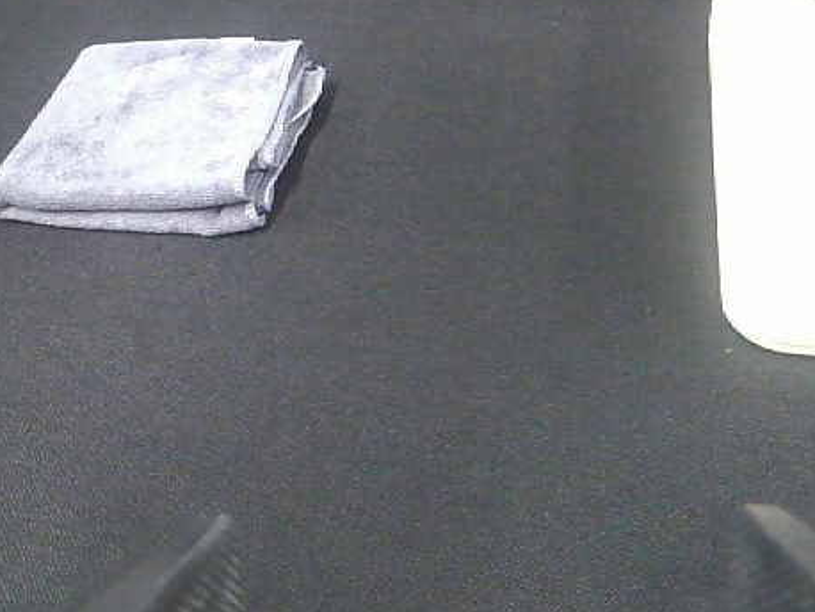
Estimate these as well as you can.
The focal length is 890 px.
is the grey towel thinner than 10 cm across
No.
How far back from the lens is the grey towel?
Roughly 54.8 cm.
